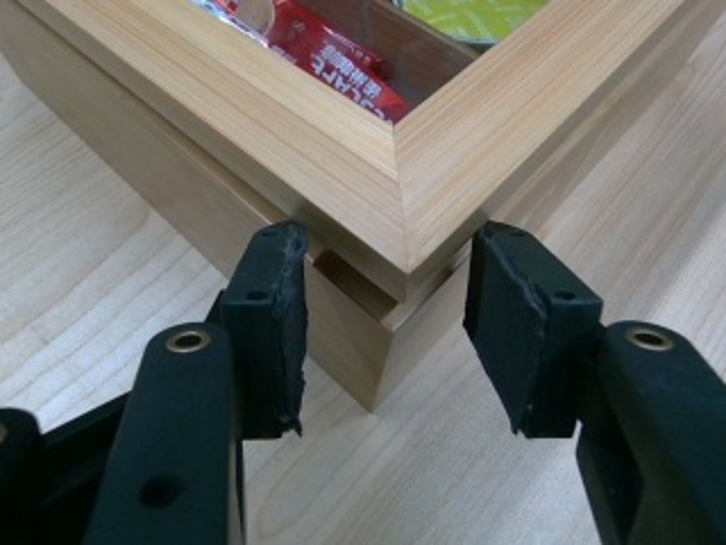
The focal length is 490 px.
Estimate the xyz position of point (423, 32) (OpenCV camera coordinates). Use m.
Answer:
(0.018, -0.072, 0.148)

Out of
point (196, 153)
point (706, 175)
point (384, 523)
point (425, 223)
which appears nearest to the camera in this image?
point (425, 223)

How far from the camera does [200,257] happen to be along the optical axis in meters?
0.19

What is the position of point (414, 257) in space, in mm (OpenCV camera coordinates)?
(9, -3, 87)

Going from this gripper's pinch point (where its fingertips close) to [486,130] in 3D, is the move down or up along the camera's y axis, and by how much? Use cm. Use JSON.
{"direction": "up", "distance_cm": 2.5}

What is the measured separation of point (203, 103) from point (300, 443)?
0.11 metres

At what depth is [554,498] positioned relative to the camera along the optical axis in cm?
15.6

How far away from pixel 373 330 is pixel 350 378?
57 mm

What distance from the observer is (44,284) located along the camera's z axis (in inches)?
7.19

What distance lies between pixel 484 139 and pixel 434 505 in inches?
4.43

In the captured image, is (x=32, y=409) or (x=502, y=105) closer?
(x=502, y=105)

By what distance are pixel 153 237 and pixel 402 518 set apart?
138mm

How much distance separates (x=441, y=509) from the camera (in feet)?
0.50

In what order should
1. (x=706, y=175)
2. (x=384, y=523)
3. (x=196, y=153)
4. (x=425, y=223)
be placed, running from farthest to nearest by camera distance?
1. (x=706, y=175)
2. (x=384, y=523)
3. (x=196, y=153)
4. (x=425, y=223)

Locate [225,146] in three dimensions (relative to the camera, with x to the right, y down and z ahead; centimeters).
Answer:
(-2.8, -2.6, 10.1)

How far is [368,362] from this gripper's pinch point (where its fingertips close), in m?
0.03

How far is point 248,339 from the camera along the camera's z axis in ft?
0.25

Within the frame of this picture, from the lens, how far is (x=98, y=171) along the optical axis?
8.20 inches

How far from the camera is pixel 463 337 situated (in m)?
0.18

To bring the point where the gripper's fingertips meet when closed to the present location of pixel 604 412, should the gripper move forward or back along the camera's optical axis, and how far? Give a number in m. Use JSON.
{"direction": "back", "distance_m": 0.035}

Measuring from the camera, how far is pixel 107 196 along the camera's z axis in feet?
0.66

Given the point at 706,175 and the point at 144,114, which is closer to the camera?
the point at 144,114

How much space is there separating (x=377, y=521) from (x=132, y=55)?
14.4cm

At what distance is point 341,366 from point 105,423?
0.291ft

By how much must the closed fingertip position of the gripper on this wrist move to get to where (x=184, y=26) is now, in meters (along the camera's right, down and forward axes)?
(-0.046, -0.056, 0.011)

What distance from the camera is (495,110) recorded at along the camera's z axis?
0.10 metres

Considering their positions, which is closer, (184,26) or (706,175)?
(184,26)
